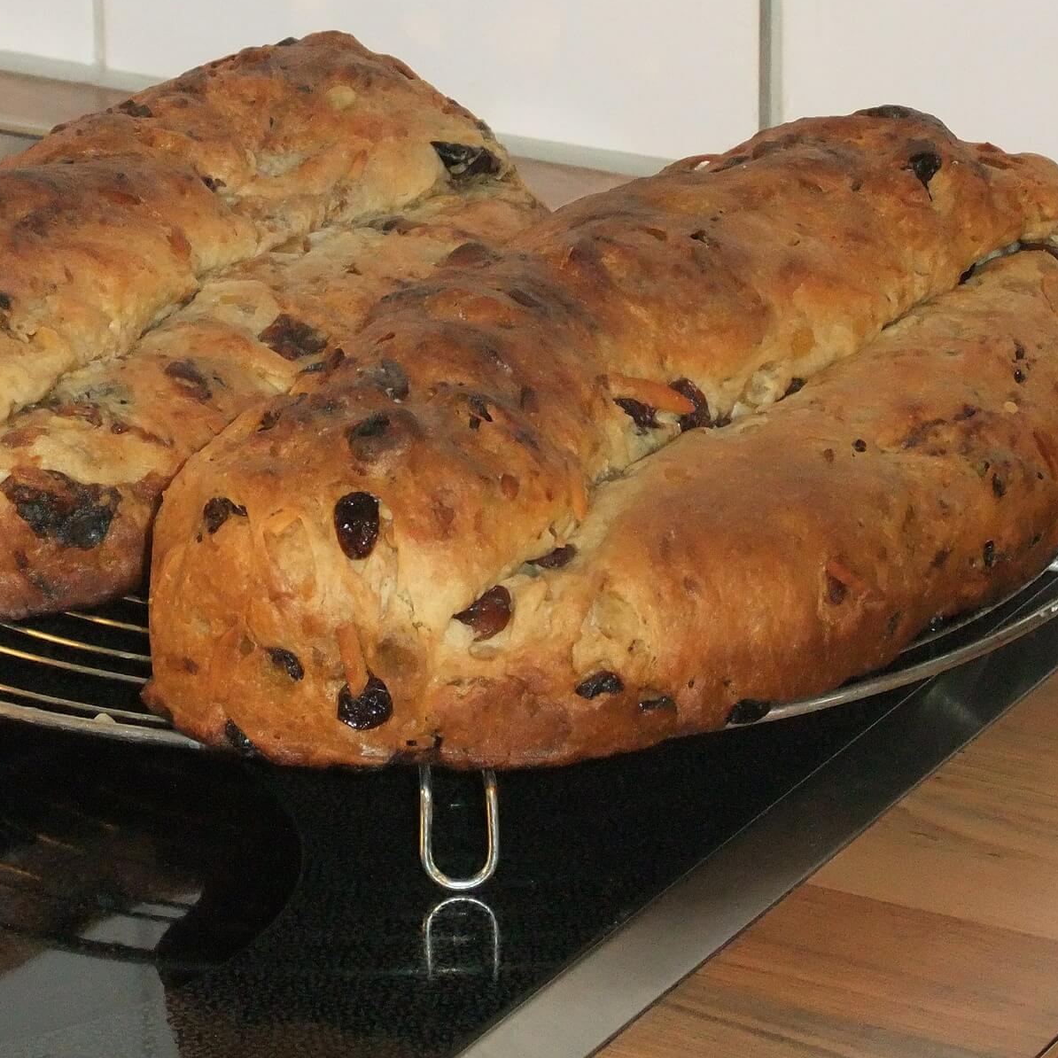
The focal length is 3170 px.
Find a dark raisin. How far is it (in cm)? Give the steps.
Location: (63, 505)
Endpoints: (2, 484), (112, 525)
Span in the image = √((112 − 2)² + (525 − 484)²) = 117 px
Physical span ≈ 2.4 cm
Distance = focal length × physical span ÷ span in the image = 3170 × 2.4 ÷ 117 = 65.0 cm
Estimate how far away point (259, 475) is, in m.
0.59
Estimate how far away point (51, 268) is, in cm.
67.0
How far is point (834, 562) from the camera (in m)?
0.61
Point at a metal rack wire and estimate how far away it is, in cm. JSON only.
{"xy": [119, 657], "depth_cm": 66.4}
